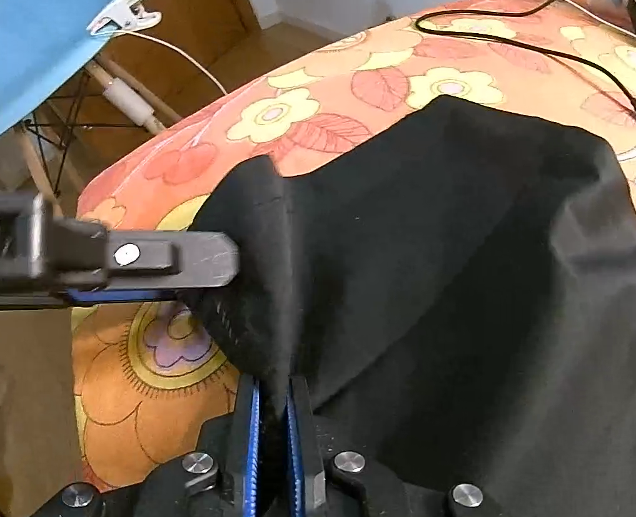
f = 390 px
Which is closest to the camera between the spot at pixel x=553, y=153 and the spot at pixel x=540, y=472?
the spot at pixel x=540, y=472
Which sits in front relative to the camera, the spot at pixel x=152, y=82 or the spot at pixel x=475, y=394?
the spot at pixel x=475, y=394
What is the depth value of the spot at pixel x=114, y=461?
around 126 mm
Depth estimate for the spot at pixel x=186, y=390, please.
around 137 mm
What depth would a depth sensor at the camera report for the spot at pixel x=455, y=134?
around 176 mm
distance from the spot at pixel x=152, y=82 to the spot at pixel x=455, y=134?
around 1156 mm
